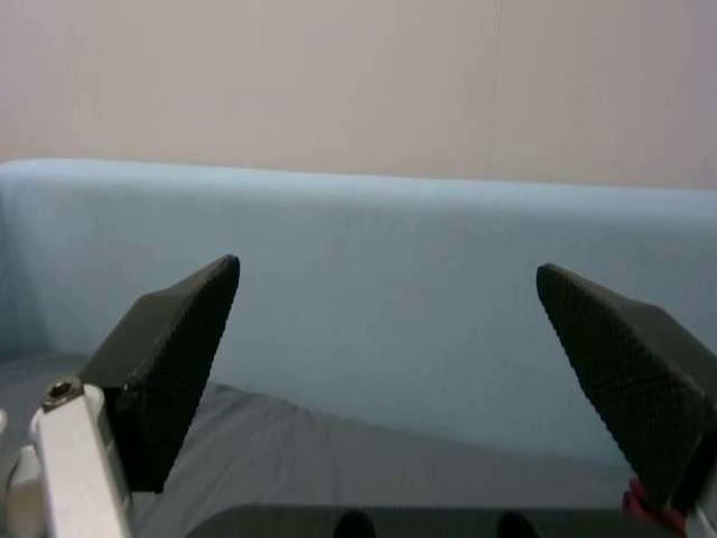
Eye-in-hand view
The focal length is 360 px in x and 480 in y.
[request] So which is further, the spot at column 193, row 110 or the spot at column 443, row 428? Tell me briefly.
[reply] the spot at column 193, row 110
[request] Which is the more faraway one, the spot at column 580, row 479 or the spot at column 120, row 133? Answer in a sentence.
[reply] I'd go with the spot at column 120, row 133.
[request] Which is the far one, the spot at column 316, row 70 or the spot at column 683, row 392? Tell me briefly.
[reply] Probably the spot at column 316, row 70.
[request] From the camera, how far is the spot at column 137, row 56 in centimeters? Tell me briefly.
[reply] Around 55.3 cm.
